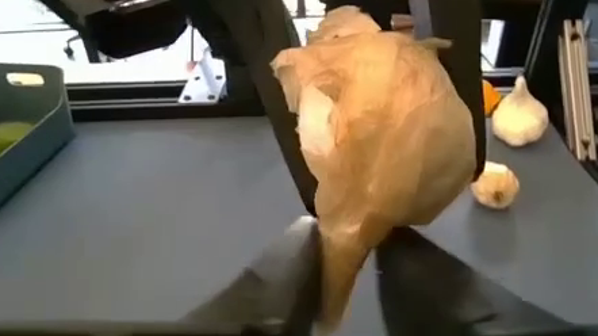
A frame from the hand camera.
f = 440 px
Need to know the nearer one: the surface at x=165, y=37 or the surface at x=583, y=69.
surface at x=165, y=37
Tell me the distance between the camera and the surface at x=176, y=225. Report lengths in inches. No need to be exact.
16
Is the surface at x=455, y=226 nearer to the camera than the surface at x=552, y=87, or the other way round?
surface at x=455, y=226
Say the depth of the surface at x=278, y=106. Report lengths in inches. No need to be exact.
4
